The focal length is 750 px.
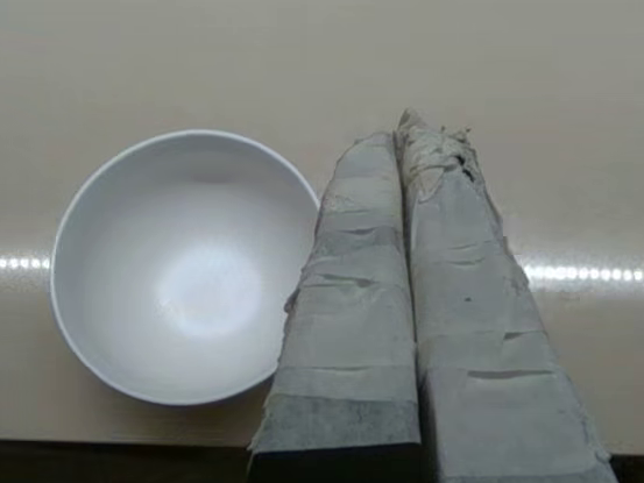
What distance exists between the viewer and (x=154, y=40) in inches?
15.91

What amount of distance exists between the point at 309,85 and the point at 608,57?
162 millimetres

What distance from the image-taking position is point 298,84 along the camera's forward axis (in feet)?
1.297

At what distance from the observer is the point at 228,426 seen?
0.345 metres

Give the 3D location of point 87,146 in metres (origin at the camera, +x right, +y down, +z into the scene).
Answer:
(-0.119, -0.049, 0.386)

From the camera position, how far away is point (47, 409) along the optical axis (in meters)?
0.347

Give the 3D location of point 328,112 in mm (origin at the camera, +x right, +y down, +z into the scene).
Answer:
(4, -67, 390)

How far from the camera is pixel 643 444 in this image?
34.0 cm

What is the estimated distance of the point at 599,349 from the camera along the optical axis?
13.89 inches

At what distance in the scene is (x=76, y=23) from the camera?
408mm

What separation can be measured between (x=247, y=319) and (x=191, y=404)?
6.9 centimetres

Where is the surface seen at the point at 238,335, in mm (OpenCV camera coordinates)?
(-38, 43, 349)

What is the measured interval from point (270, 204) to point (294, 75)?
0.085m

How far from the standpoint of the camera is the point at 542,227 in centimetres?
37.1

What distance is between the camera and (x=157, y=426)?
34.5 cm

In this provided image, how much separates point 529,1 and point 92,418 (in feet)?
1.018

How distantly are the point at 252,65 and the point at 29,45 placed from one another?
121 mm
